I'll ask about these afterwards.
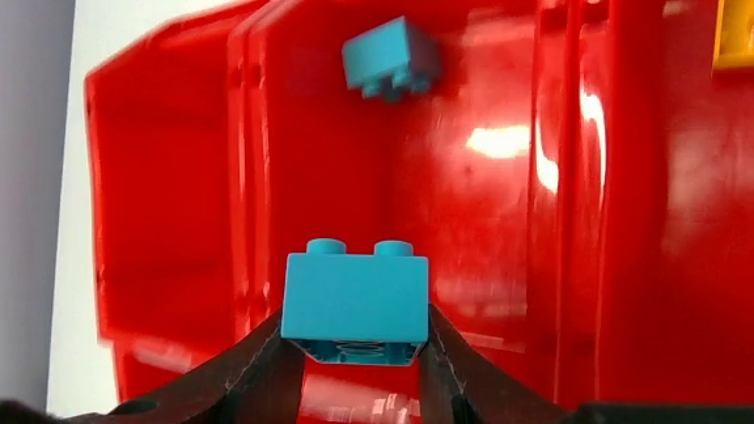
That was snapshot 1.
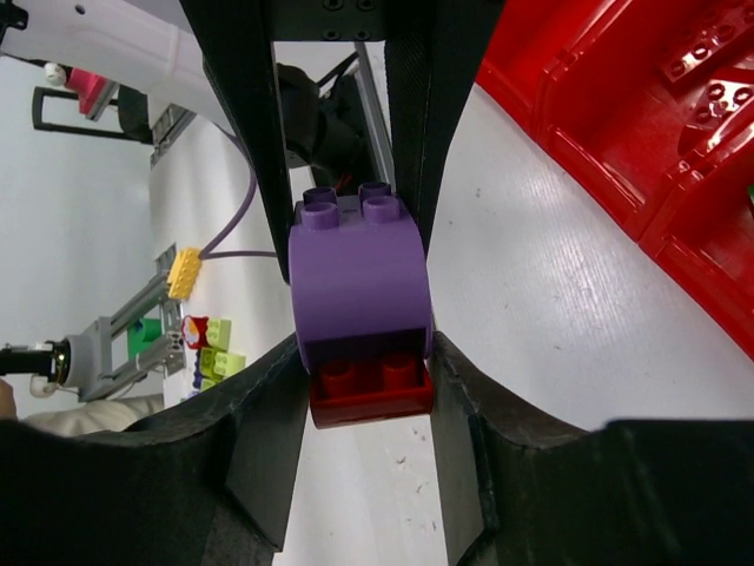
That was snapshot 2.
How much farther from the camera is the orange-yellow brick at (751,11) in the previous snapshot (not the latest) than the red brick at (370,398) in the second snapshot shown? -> 3.4cm
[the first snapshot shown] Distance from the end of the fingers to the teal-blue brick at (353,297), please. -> roughly 3.7cm
